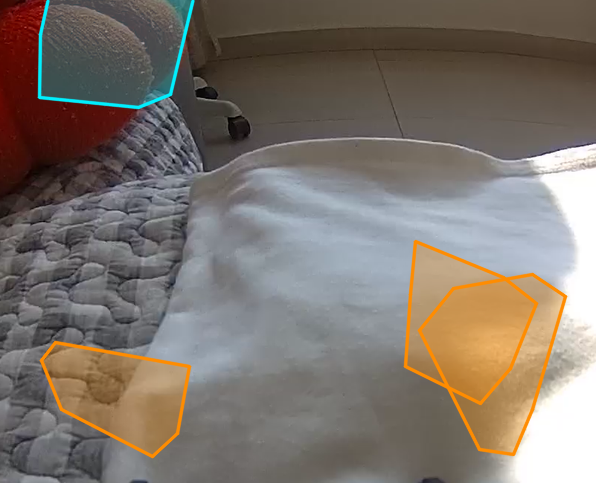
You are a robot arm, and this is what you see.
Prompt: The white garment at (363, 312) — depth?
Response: 19.4cm.

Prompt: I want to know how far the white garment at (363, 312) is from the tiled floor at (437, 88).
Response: 165.1cm.

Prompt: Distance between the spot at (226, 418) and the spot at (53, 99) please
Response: 29.5cm.

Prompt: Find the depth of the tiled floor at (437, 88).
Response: 170.2cm.

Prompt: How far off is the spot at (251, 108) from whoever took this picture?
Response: 164.1cm.

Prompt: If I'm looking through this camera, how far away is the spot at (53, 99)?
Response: 36.4cm.

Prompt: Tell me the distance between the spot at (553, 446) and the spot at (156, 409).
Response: 12.8cm.

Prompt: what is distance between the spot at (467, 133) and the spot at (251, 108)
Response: 63.1cm.

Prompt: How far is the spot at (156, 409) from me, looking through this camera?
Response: 17.2cm.

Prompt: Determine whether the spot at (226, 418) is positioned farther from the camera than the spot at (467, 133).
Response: No.

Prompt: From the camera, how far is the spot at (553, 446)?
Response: 14.9cm.

